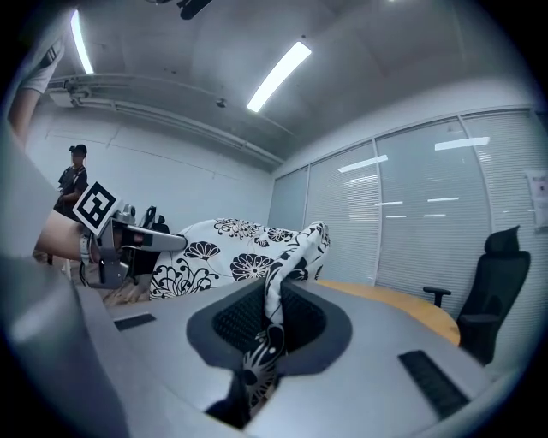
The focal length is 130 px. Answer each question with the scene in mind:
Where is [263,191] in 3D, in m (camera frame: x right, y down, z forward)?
(-0.284, -0.581, 3.048)

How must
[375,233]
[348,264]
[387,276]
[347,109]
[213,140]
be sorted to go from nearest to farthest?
[387,276], [375,233], [348,264], [347,109], [213,140]

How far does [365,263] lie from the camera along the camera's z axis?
1.11 metres

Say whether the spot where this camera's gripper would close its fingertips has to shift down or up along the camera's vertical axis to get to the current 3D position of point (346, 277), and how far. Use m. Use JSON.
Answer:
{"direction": "down", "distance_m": 0.632}

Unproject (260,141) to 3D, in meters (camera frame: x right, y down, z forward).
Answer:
(-0.350, -1.791, 2.867)

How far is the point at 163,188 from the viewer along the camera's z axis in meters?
1.96

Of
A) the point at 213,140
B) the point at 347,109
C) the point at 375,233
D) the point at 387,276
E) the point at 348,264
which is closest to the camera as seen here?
the point at 387,276

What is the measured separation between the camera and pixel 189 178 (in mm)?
2236

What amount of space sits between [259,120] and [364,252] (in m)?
3.02

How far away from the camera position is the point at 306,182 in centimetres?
212.8

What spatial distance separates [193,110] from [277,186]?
2.58 m

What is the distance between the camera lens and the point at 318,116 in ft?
6.87

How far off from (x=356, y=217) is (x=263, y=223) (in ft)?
6.53

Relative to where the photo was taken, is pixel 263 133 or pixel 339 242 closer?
pixel 339 242

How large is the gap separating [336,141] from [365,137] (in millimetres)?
465

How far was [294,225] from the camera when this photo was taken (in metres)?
2.17

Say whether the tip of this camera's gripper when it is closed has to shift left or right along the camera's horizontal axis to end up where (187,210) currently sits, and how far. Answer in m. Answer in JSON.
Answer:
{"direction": "left", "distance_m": 1.679}

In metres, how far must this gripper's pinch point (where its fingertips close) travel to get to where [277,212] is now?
2.57

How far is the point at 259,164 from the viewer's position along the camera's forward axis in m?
3.10

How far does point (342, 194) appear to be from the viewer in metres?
1.51

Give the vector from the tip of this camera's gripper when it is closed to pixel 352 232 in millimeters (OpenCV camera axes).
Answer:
(870, 136, 1205)

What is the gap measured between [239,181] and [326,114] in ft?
7.40

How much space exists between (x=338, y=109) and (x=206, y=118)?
2657 millimetres

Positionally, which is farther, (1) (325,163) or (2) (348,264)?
(1) (325,163)

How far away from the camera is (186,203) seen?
7.181 ft

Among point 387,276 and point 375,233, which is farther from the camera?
point 375,233

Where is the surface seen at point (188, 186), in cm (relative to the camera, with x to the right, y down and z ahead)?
(-169.3, -55.9, 222.6)
